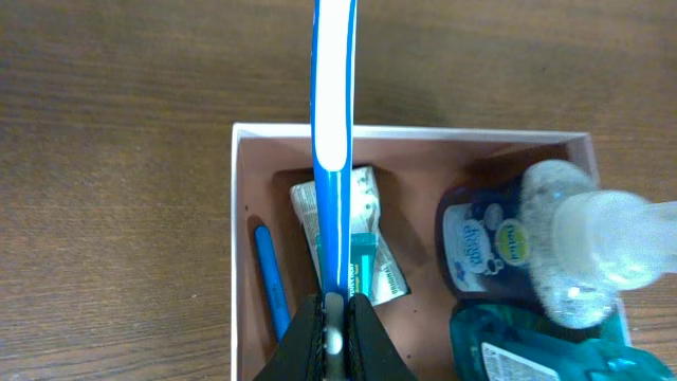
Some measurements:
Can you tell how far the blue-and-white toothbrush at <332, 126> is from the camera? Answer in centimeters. 7.2
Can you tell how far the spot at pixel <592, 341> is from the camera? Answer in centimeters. 15.4
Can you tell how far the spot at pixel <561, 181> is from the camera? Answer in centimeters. 16.8
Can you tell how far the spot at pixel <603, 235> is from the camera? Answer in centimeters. 14.0
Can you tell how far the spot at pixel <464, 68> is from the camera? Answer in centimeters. 29.6
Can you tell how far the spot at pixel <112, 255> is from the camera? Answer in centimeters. 21.1
